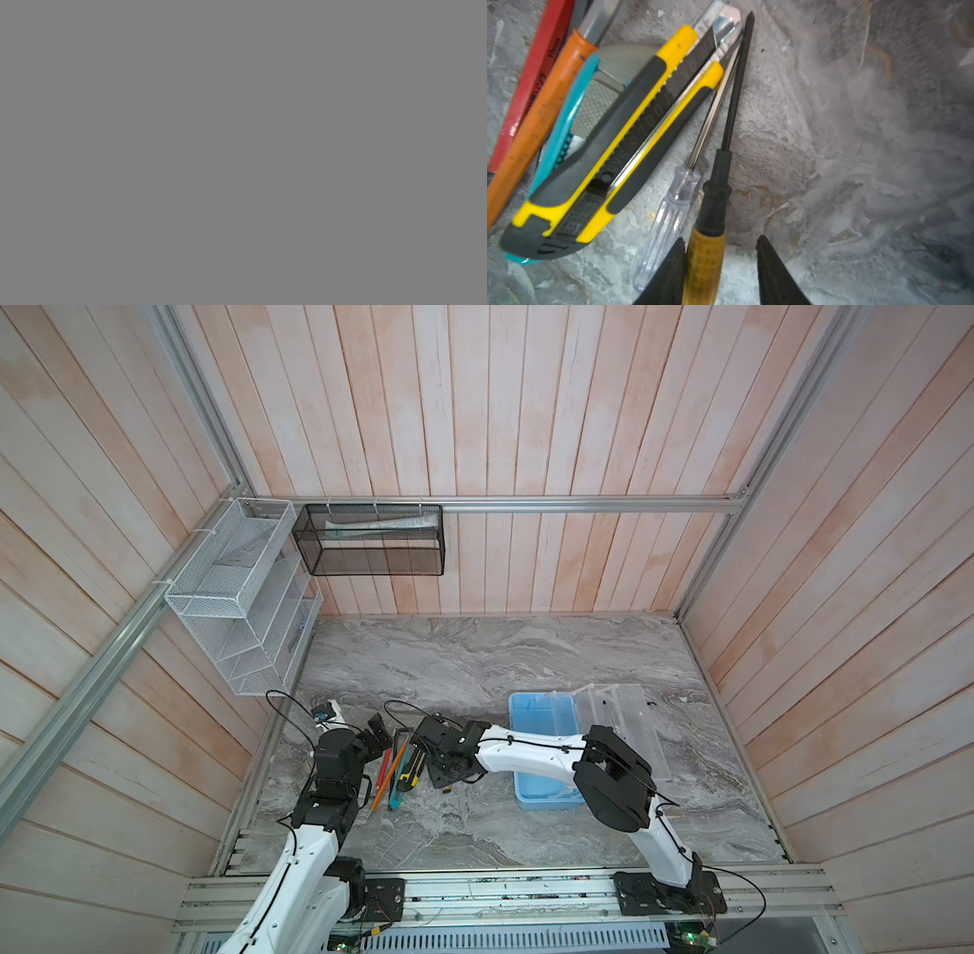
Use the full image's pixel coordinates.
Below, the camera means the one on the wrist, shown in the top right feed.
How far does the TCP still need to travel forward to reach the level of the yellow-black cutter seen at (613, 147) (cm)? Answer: 1.3
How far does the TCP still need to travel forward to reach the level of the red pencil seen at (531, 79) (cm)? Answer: 4.9
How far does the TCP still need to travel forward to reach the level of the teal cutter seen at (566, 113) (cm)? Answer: 2.3
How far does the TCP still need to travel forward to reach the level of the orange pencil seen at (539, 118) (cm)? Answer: 2.8
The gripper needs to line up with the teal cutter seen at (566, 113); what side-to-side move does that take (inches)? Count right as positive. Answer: -2.9
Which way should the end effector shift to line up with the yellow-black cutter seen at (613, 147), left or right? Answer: left
